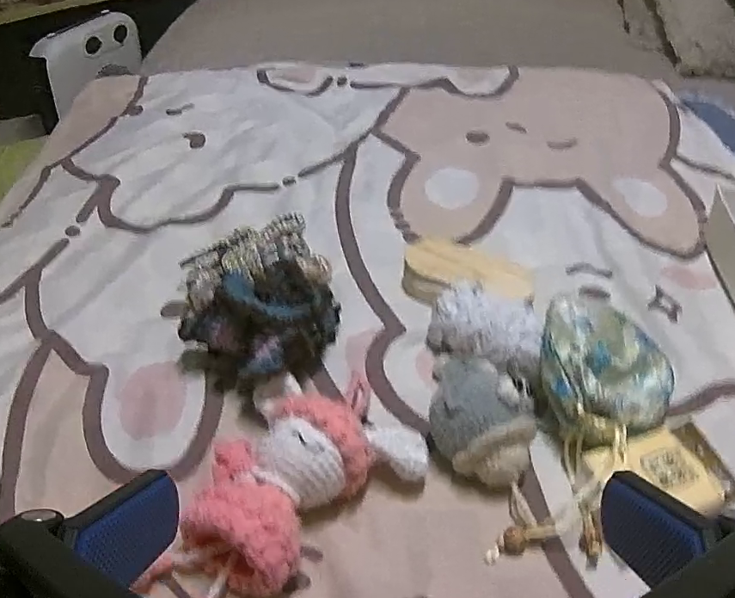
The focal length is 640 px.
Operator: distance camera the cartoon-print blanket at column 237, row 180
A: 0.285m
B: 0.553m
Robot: B
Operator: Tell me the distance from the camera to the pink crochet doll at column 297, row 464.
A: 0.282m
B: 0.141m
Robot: A
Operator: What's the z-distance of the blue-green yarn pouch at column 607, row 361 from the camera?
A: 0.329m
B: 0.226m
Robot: A
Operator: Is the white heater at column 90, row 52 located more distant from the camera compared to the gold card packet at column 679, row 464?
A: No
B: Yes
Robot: B
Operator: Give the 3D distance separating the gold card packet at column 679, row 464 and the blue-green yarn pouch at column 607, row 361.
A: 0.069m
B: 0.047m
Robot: A
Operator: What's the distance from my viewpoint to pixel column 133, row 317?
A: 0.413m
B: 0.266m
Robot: A
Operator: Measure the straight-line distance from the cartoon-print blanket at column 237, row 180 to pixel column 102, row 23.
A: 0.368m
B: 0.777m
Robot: B
